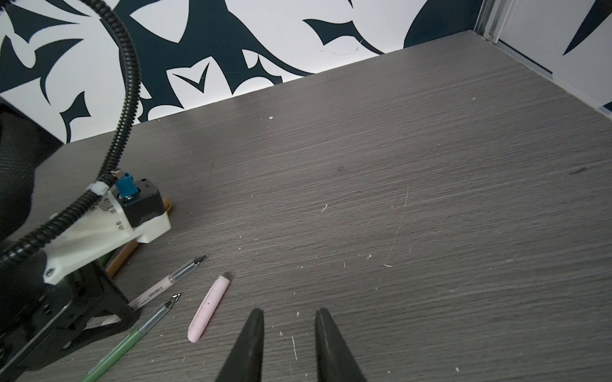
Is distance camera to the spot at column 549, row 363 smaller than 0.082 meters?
no
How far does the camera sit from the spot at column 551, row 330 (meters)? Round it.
Close to 0.18 meters.
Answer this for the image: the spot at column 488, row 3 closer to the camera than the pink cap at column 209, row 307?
no
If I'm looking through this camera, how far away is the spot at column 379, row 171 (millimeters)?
Approximately 294 millimeters.
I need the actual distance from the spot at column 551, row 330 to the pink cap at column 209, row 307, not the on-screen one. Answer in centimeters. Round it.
Close to 28 centimeters.
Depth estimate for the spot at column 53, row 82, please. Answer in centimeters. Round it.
45 centimeters.
